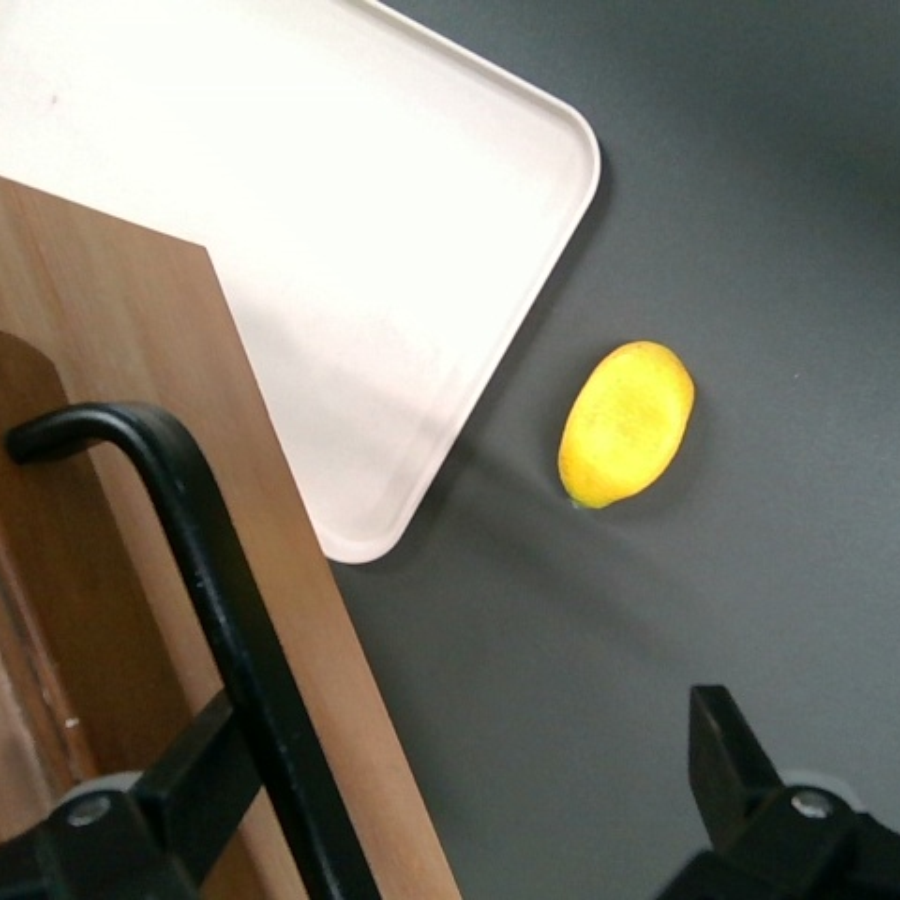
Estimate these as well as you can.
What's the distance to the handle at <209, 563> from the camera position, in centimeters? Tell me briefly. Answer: The handle at <209, 563> lies at roughly 13.0 centimeters from the camera.
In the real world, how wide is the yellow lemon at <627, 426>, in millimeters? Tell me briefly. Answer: A gripper closing on the yellow lemon at <627, 426> needs an opening of about 54 millimeters.
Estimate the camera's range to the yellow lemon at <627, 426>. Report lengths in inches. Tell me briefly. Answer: The yellow lemon at <627, 426> is at a depth of 13.4 inches.
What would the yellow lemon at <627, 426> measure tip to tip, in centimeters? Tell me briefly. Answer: Taking its longest dimension, the yellow lemon at <627, 426> measures about 8.6 centimeters.
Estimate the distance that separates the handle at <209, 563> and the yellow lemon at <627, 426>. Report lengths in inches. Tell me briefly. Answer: The handle at <209, 563> and the yellow lemon at <627, 426> are 9.4 inches apart.
